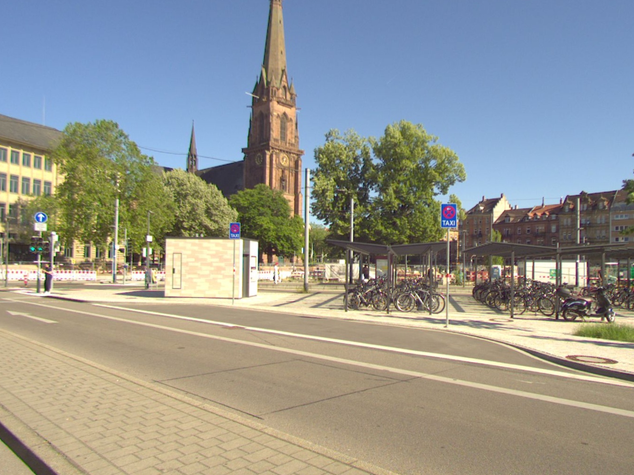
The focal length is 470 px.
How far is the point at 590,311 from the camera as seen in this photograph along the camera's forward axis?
1450cm

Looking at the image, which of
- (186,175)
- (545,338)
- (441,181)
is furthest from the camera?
(186,175)

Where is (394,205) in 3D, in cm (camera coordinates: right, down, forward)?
(954, -377, 5671)

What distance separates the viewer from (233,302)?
70.8 ft

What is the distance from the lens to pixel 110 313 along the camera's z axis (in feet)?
54.8

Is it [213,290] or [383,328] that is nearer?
[383,328]

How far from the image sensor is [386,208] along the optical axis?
191 ft

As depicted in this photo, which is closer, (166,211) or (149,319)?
(149,319)

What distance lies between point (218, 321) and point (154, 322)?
174cm

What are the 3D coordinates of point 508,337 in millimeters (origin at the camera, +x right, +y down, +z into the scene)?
(4430, 2240, 10454)

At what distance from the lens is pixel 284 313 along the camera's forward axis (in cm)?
1597

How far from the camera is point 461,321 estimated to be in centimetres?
1448

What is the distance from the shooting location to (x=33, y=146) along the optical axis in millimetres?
77778

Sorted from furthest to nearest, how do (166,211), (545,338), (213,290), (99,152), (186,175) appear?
(186,175), (166,211), (99,152), (213,290), (545,338)

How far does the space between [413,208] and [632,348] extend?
192ft

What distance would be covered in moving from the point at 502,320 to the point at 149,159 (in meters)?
63.2

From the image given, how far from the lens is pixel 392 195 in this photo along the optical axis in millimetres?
56977

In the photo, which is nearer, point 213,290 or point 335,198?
point 213,290

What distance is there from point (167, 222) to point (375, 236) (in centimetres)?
3281

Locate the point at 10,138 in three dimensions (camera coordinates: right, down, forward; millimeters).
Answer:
(-45944, -14430, 75616)

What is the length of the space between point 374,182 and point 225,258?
131 feet

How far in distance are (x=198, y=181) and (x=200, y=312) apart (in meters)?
62.1

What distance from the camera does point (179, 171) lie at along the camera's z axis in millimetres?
77859
